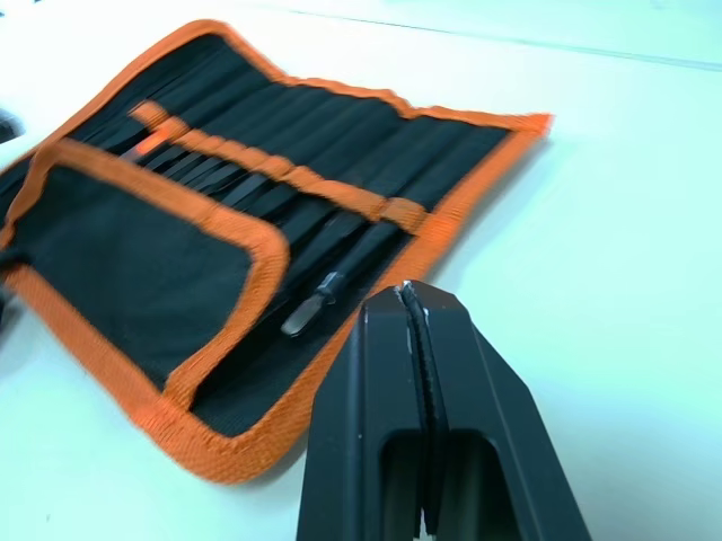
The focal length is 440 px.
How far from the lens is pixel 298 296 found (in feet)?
0.45

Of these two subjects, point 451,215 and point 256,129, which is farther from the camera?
point 256,129

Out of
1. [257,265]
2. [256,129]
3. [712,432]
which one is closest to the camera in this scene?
[712,432]

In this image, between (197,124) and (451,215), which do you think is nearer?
(451,215)

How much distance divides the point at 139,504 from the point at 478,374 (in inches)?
3.84

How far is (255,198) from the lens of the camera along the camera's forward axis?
0.17m

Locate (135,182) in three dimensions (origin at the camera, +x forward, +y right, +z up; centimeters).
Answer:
(18.5, -9.5, 3.5)

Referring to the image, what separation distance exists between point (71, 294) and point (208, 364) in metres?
0.07

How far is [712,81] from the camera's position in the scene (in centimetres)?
17.6

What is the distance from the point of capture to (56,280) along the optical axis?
0.538ft

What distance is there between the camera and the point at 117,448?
0.401 feet

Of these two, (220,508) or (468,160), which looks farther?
(468,160)

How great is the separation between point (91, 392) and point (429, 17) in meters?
0.28

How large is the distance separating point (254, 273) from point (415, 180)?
66mm

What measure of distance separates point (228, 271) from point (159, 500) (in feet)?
0.22

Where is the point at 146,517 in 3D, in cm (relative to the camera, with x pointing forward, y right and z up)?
(10.8, -5.3, -6.3)

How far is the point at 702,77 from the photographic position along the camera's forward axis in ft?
0.59

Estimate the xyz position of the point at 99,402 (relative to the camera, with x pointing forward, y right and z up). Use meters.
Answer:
(0.134, -0.080, -0.043)

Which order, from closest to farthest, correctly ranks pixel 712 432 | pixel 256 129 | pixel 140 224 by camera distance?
1. pixel 712 432
2. pixel 140 224
3. pixel 256 129

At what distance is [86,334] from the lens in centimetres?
14.5

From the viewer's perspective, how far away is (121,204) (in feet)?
0.59

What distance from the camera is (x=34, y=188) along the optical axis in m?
0.19

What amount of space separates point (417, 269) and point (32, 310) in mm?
150
